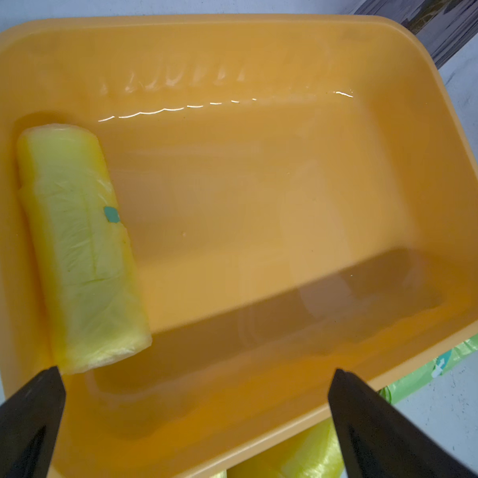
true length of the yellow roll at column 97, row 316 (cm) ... 13.6
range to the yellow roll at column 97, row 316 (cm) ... 14.7
